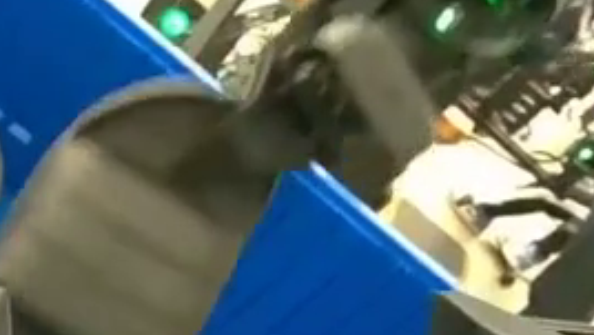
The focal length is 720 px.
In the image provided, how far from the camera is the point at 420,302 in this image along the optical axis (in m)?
0.569

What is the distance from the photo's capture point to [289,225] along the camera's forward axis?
0.557m

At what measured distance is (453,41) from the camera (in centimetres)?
33.0

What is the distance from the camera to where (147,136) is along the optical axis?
0.326m

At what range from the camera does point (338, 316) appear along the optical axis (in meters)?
0.582

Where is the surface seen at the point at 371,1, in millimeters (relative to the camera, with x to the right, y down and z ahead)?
(31, -74, 335)

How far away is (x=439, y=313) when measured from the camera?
0.362 ft

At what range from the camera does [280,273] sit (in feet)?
1.881

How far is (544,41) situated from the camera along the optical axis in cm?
33.5

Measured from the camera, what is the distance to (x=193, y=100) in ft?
1.081
